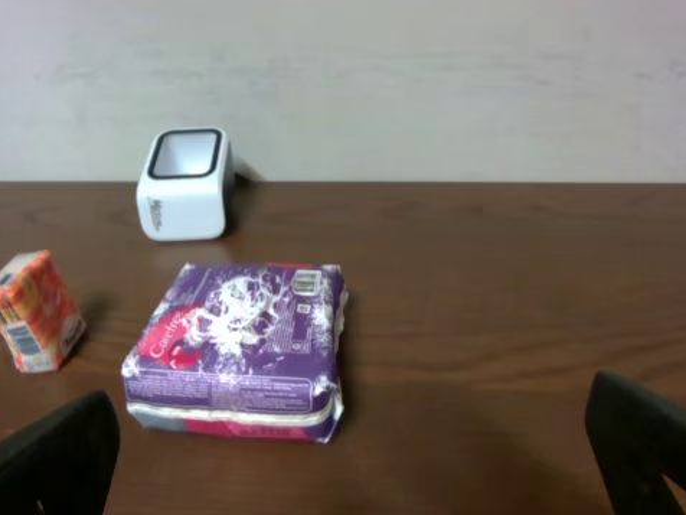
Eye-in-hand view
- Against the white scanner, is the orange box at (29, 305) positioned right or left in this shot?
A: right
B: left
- B
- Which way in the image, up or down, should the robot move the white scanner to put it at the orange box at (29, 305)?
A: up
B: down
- B
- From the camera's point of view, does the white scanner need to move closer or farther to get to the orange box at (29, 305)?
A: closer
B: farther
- A
